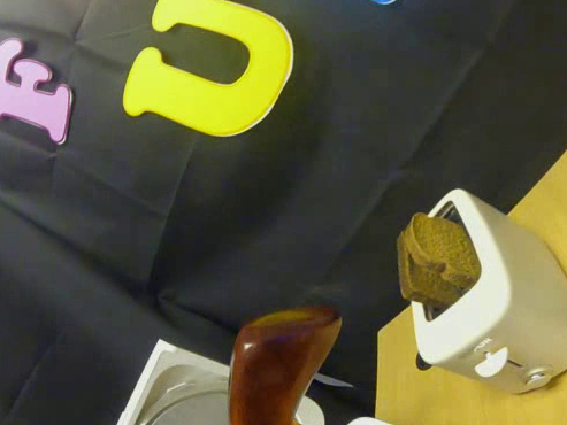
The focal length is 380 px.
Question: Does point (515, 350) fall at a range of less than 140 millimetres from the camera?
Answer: Nope.

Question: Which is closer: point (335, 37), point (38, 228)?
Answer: point (335, 37)

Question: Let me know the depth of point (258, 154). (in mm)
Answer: 756

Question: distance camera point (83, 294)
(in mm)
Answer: 1030

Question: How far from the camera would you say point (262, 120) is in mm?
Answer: 705

